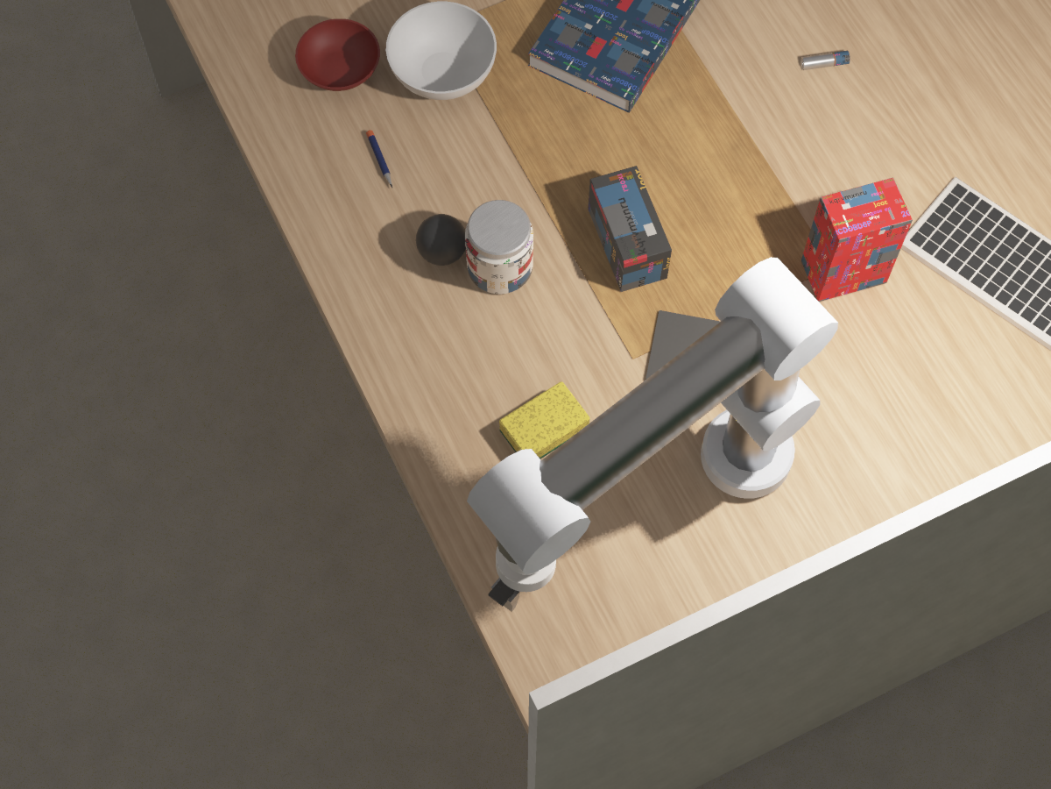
| sensor-to-battery distance (meters) | 2.4 |
